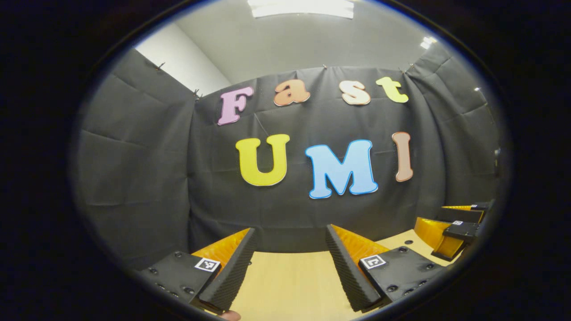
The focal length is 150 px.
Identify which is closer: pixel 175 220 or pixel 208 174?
pixel 175 220

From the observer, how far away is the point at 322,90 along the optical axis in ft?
3.102

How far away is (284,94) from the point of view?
3.379ft

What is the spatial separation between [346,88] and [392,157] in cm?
69.3

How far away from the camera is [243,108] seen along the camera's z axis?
3.562ft

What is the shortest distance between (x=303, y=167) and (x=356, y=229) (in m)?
0.610

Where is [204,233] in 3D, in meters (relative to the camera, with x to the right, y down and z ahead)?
(-0.601, 0.587, 0.802)

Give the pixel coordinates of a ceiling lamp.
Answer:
[303, 8]

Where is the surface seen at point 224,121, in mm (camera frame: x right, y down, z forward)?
(-529, -402, 1105)

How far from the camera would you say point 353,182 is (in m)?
0.834

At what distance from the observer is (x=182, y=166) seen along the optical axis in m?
0.904

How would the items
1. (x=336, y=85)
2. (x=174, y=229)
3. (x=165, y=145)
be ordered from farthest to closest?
(x=336, y=85) > (x=165, y=145) > (x=174, y=229)

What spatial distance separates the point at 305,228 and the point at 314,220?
0.094 metres

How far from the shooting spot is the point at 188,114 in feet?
3.510

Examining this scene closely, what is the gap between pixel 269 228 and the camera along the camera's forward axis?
2.930 ft

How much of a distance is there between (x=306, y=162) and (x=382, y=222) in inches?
29.05

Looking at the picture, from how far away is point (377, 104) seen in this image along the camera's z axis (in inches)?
33.76

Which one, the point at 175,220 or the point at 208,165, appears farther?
the point at 208,165
